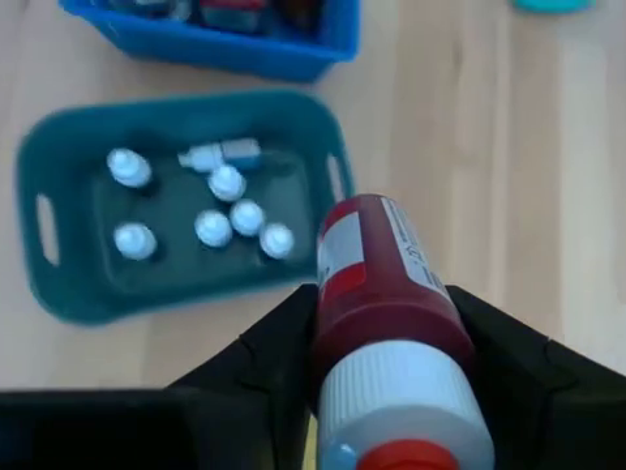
What is the depth value of the white cap near [403, 393]? Around 6.2 centimetres.
Give me the range from the camera to the grey-blue plastic tray near [178, 210]. Around 26.5 centimetres.
What distance is the spot at [187, 178] from the camera at? Around 26.8 centimetres.
Measure how far the grey-blue plastic tray near [178, 210] and the white cap near [403, 393] are from each other. Around 22.8 centimetres.
Seen from the camera, which is farther off, the spot at [334, 209] or the spot at [31, 186]? The spot at [31, 186].
What's the depth of the spot at [514, 233] in this frame? Around 30.4 centimetres.
